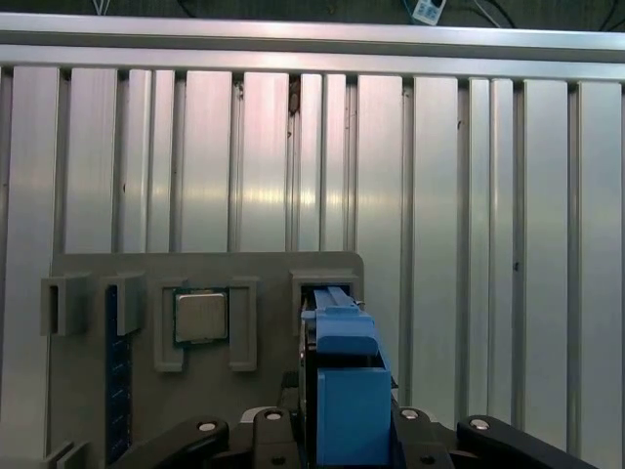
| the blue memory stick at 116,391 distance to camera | 9.4 inches. |
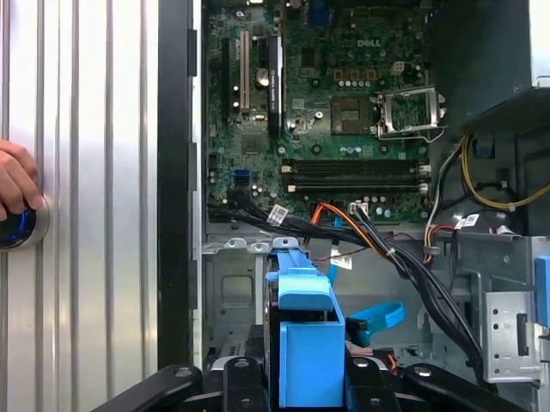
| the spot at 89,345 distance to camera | 15.1 inches. |
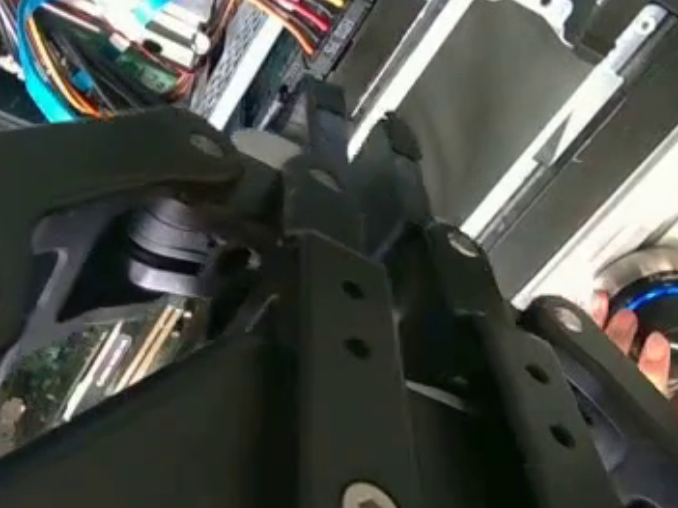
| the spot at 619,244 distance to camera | 18.3 inches. |
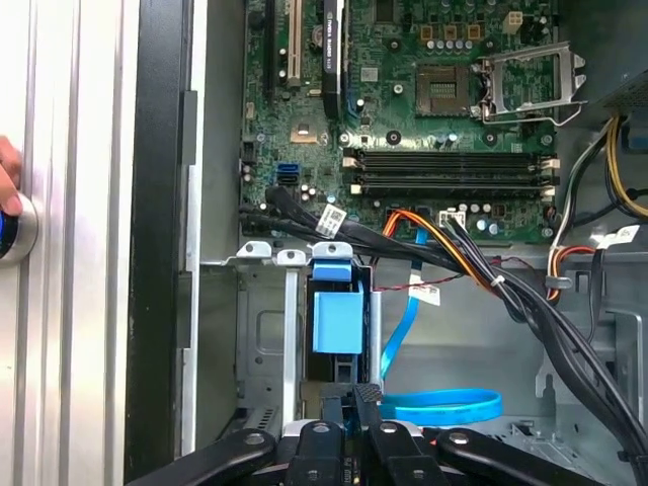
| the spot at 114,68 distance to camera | 13.8 inches. |
